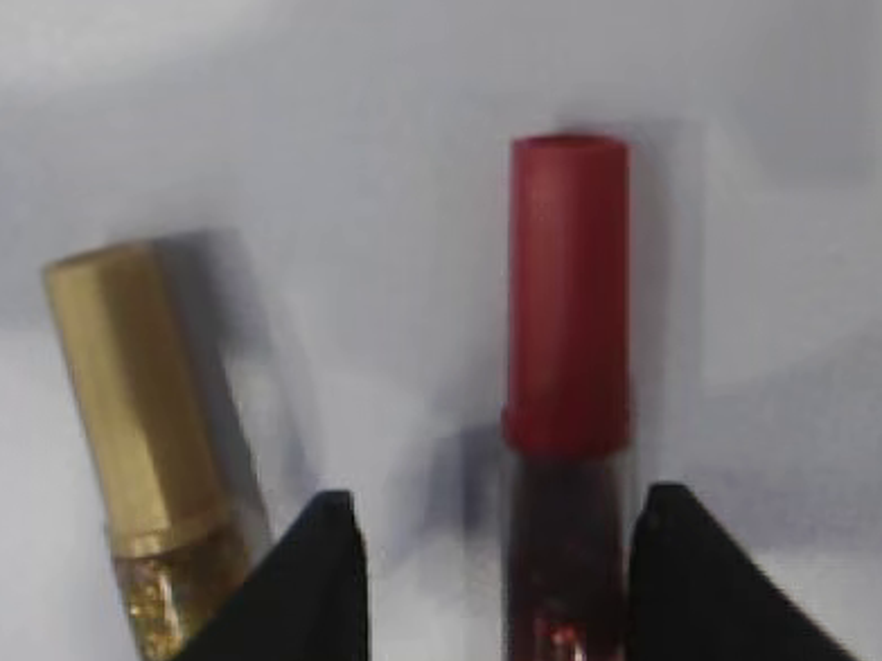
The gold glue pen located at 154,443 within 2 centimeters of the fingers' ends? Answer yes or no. No.
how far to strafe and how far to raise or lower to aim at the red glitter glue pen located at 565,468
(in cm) 0.7 centimeters to the right and 1.0 centimeters up.
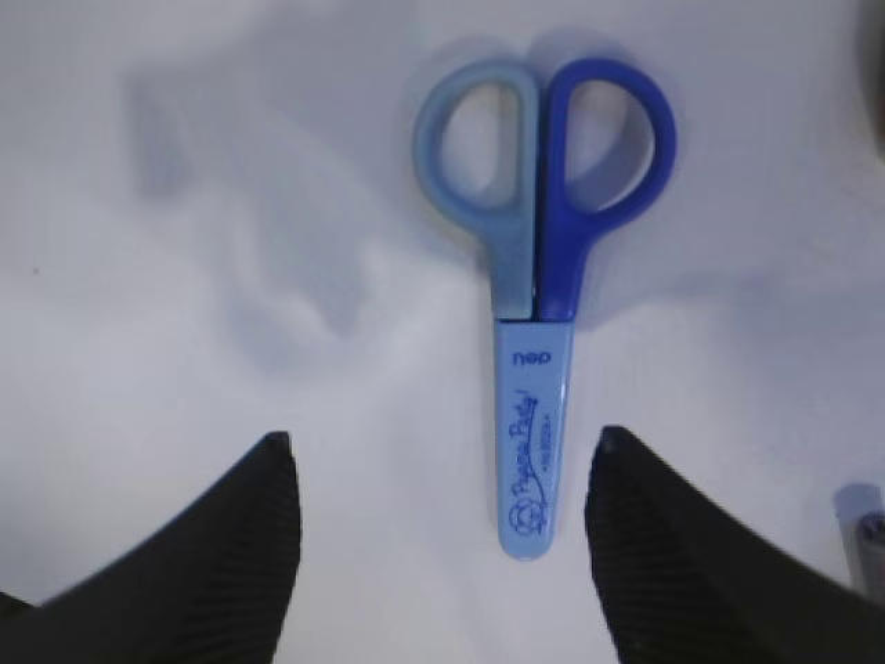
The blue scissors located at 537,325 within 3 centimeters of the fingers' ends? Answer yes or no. No.
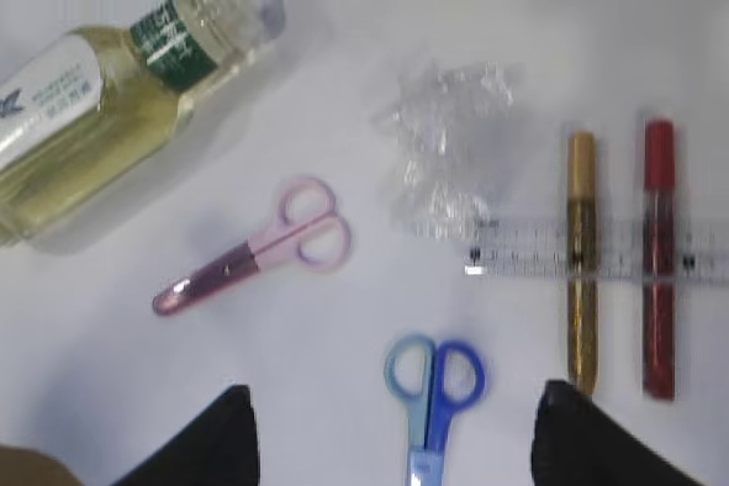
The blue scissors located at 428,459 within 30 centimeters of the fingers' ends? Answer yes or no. Yes.
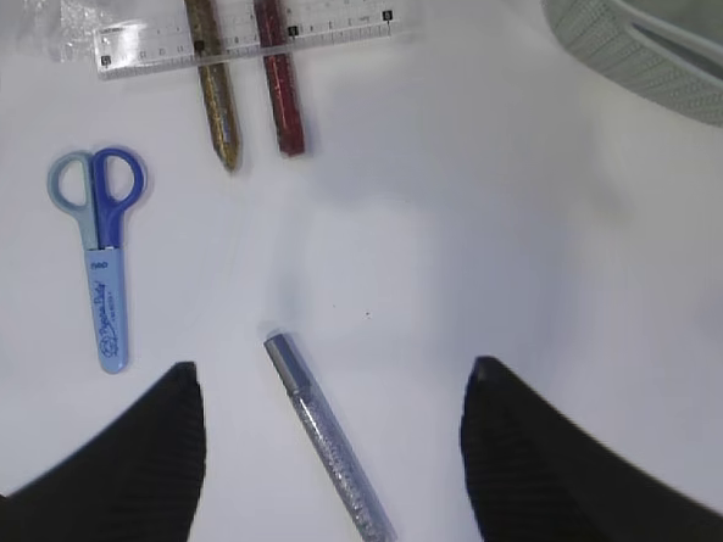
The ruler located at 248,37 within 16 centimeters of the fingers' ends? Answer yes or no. No.
